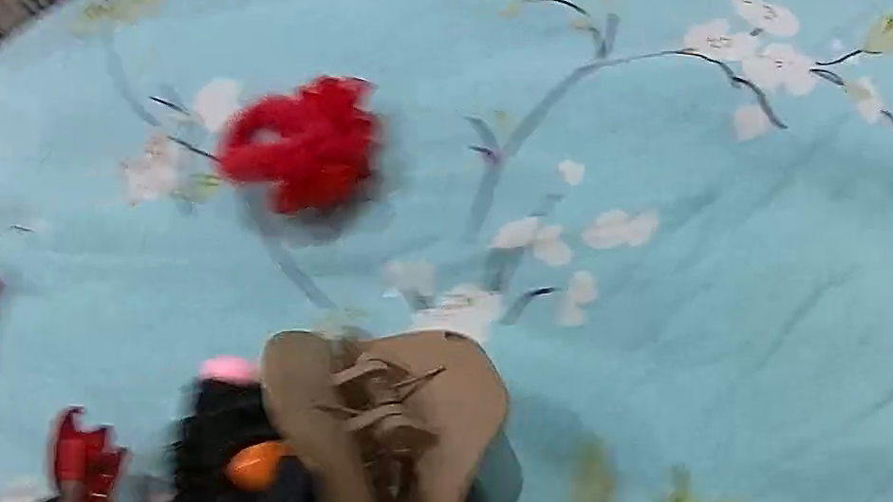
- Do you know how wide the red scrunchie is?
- 6 centimeters
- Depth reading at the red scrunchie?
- 19 centimeters
